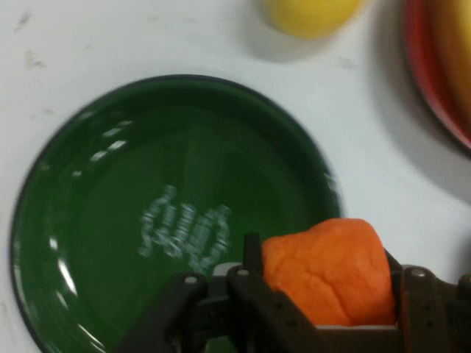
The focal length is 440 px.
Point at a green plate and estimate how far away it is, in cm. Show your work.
Pixel: (89, 243)
Edge pixels: (12, 280), (288, 115)
Size in the image = sqrt((288 - 12)^2 + (280 - 115)^2) = 322 px
Real size: about 22.0 cm
Depth = focal length * real size / size in the image = 440 * 22.0 / 322 = 30.1 cm
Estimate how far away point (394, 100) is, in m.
0.327
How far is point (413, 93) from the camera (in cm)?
32.7
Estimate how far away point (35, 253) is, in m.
0.313
